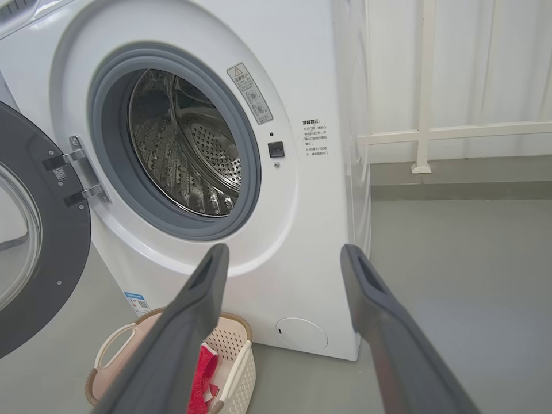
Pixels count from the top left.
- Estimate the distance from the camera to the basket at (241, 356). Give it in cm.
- about 45.0 centimeters
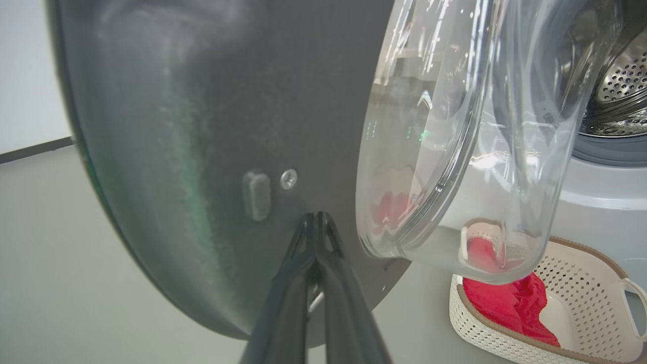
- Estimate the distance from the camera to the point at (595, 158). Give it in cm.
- about 36.7 centimeters
